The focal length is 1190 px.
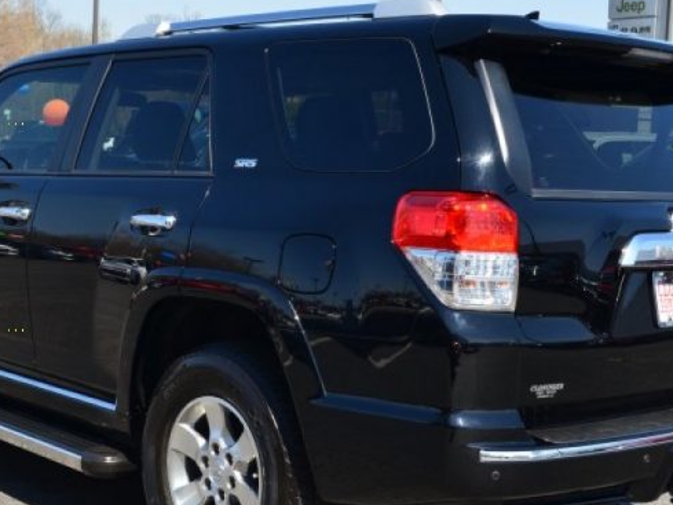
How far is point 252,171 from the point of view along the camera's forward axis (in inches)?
159

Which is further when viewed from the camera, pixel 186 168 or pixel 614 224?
pixel 186 168

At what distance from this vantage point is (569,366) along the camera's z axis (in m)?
3.51

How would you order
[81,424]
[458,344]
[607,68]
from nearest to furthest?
1. [458,344]
2. [607,68]
3. [81,424]

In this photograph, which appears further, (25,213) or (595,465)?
(25,213)

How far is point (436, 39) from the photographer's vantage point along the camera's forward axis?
367 centimetres

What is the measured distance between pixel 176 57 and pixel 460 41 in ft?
4.58

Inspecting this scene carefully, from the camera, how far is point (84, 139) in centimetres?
481

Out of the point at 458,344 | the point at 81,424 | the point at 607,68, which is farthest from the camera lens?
the point at 81,424

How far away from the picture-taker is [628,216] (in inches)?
145

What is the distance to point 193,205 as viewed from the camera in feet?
13.6

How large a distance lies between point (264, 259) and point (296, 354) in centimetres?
34

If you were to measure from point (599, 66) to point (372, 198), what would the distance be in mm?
969

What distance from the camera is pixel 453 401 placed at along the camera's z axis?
3.34m

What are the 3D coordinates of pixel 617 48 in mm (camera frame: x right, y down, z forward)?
(909, -660, 3906)

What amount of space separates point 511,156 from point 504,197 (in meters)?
0.15

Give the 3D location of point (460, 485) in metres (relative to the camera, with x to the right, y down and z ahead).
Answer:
(0.35, 0.65, 3.34)

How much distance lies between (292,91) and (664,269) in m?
1.36

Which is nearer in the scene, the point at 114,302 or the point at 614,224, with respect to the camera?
the point at 614,224

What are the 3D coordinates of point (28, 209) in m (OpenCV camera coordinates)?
(-1.27, -0.18, 4.84)

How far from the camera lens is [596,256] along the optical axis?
359 cm

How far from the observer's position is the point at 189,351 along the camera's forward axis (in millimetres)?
4314

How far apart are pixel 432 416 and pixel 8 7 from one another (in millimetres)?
63652
